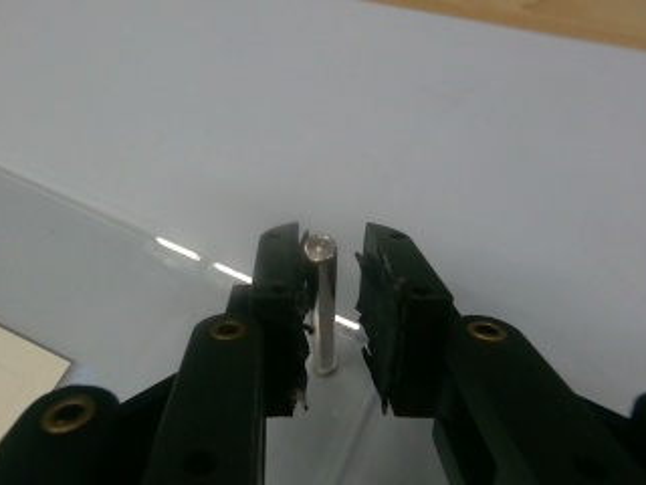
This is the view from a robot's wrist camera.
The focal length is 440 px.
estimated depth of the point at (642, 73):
0.203 m
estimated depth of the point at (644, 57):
0.208 m
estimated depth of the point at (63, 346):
0.142 m
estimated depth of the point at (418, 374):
0.079 m
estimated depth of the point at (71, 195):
0.179 m
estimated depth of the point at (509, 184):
0.172 m
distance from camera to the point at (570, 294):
0.147 m
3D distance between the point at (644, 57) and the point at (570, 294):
0.134 m
